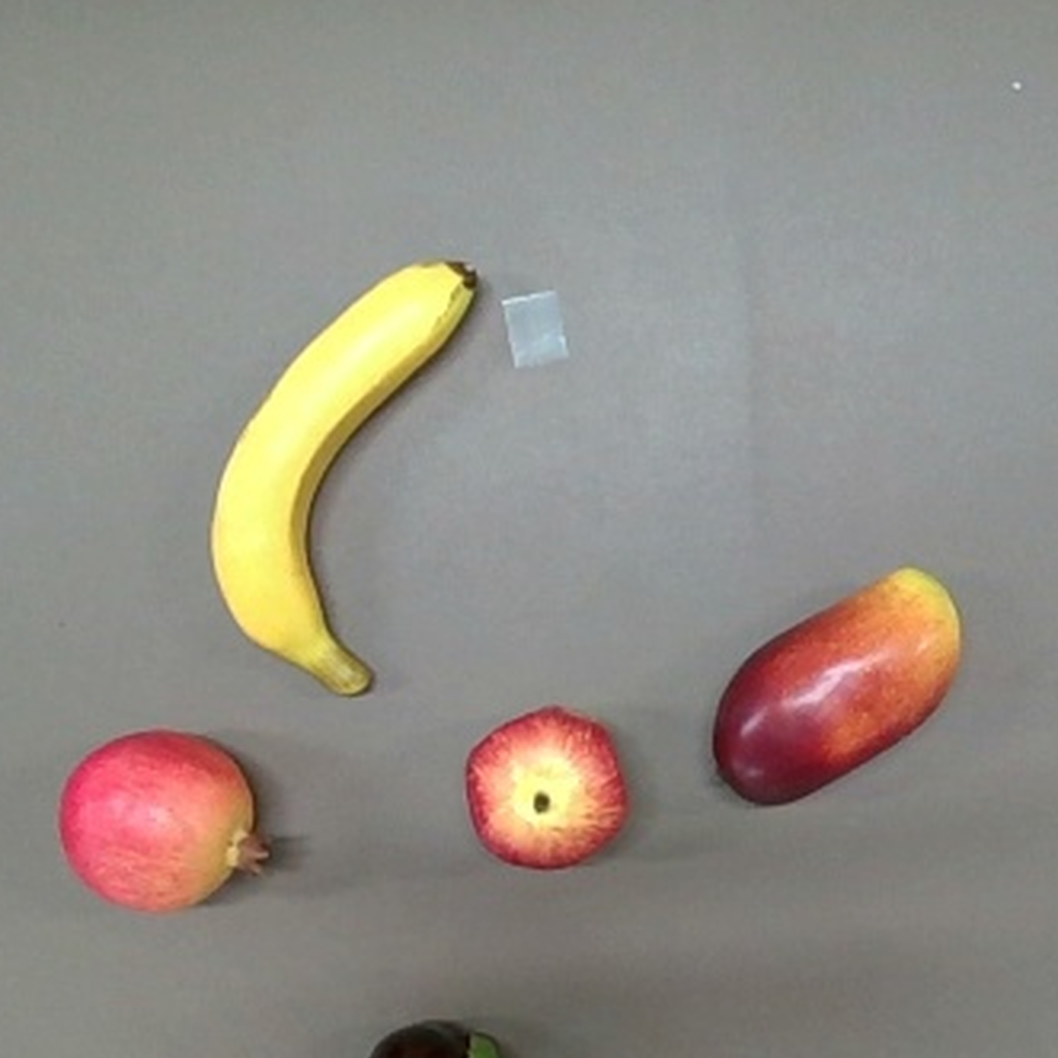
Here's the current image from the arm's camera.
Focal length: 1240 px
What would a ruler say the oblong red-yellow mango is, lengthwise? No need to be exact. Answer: 118 millimeters
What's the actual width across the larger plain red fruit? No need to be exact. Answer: 79 millimeters
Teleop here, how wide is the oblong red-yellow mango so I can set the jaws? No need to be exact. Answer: 64 millimeters
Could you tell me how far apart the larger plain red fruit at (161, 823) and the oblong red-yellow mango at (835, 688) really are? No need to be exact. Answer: 280 millimeters
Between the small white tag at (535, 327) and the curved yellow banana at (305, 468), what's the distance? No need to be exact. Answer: 117 millimeters
